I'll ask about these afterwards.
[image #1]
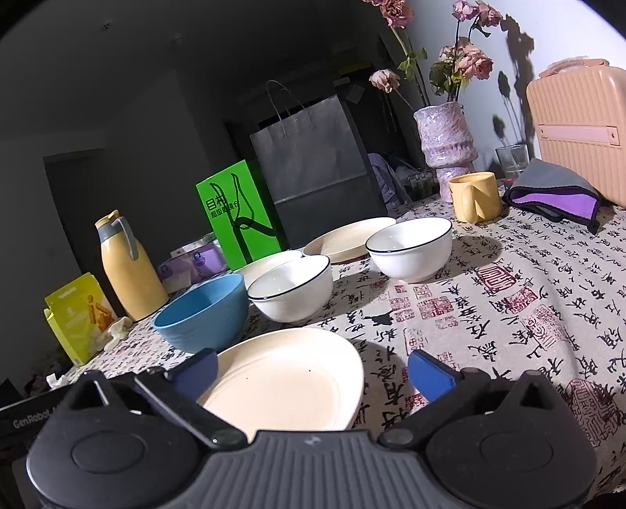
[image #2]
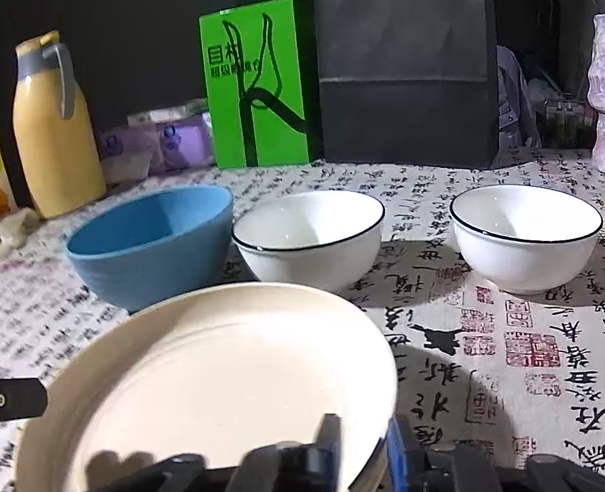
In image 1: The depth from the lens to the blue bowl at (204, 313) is 32.7 cm.
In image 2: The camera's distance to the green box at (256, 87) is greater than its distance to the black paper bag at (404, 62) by 11.2 cm.
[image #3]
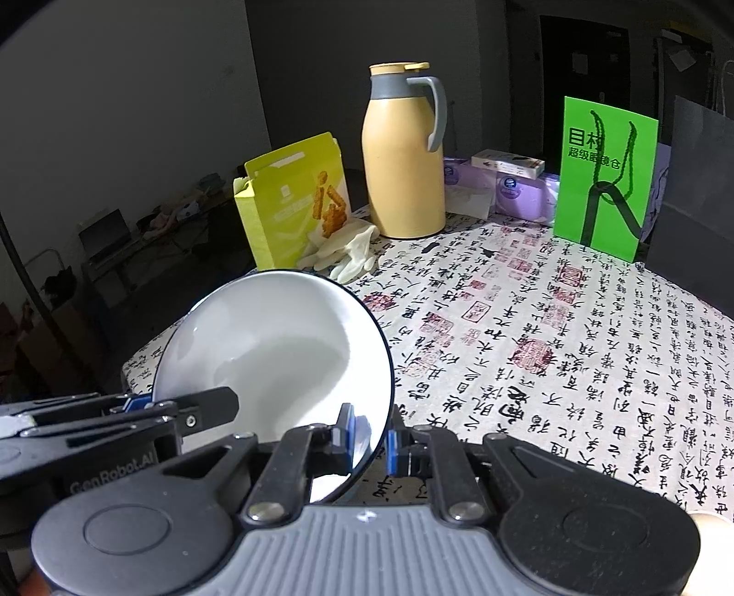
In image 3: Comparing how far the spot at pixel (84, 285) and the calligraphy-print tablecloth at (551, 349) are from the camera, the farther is the spot at pixel (84, 285).
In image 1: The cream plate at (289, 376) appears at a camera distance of 26.9 cm.
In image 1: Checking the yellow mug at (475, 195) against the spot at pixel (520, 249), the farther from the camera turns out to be the yellow mug at (475, 195).
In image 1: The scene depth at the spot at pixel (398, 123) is 277.4 cm.
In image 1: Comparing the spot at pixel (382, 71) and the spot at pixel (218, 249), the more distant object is the spot at pixel (218, 249).
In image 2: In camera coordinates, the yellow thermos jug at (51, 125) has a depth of 68.3 cm.
